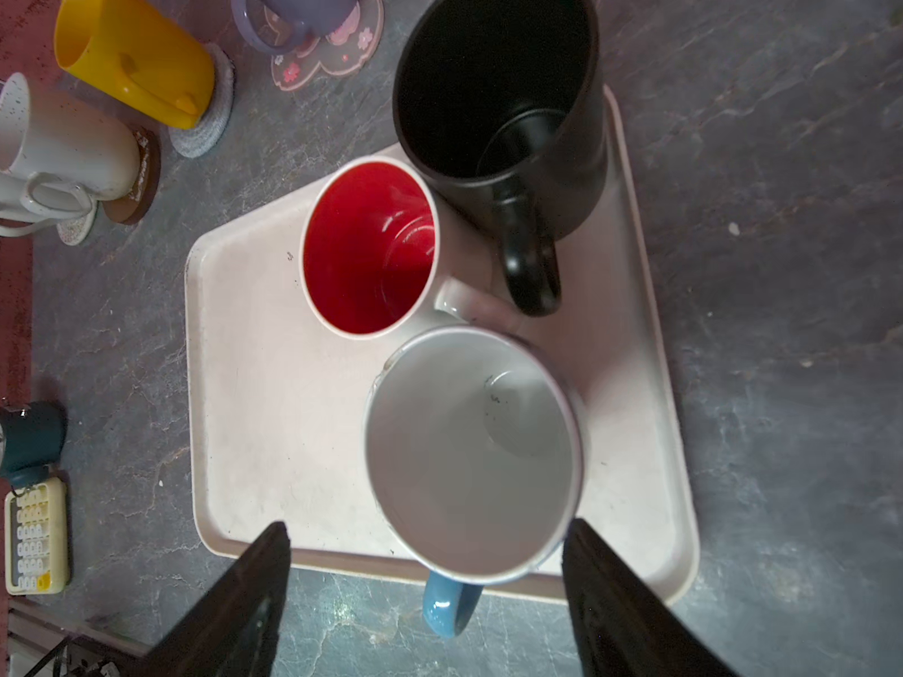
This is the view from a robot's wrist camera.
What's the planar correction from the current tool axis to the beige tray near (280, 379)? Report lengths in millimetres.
Move the gripper 121 millimetres to the left and 89 millimetres down.

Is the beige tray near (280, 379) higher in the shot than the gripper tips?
Yes.

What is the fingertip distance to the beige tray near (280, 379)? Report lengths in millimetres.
Around 255 millimetres to the beige tray near (280, 379).

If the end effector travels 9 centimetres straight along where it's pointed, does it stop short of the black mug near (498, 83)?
yes

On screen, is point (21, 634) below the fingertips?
Yes.

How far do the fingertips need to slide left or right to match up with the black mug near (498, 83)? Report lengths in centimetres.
3.9 centimetres to the right, more or less.

